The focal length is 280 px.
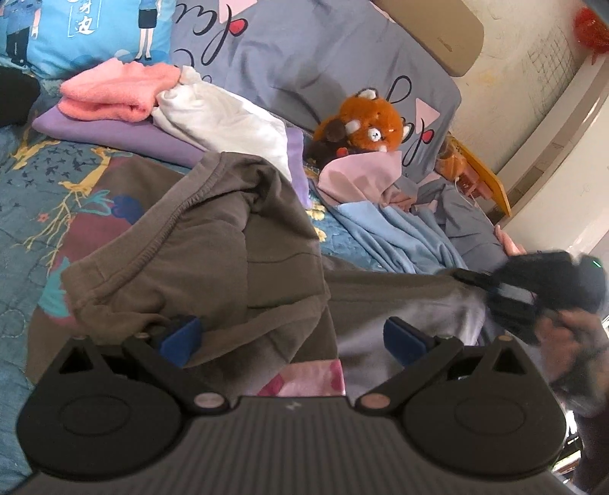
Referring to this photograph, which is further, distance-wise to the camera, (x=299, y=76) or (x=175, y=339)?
(x=299, y=76)

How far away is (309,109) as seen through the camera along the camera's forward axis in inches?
23.98

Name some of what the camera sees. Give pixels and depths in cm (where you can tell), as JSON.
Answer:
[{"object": "plush red panda", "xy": [365, 122], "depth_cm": 50.1}, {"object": "patterned bedspread", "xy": [50, 182]}, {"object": "grey pillow", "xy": [324, 50], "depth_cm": 53.5}, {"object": "brown garment", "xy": [228, 243]}, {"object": "blue cushion", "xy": [95, 30]}]

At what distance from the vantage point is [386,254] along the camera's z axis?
0.438 meters

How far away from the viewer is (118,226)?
162mm

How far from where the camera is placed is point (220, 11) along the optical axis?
442 millimetres

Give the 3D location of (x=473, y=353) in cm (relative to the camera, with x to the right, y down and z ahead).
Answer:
(6.2, 3.5, 7.7)

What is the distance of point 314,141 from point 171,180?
0.419 m

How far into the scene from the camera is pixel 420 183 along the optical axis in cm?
75.5

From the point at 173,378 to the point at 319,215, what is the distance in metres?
0.374

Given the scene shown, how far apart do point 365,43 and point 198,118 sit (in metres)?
0.520

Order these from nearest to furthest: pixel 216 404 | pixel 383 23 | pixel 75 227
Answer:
1. pixel 216 404
2. pixel 75 227
3. pixel 383 23

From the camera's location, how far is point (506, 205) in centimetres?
70.5

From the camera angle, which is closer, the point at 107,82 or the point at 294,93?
the point at 107,82

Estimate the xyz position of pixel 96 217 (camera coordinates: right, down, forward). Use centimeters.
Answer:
(-13.2, -2.1, 15.7)

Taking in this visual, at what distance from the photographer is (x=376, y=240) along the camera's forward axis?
445 millimetres

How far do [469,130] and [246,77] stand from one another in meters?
0.890

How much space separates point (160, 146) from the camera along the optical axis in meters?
0.285
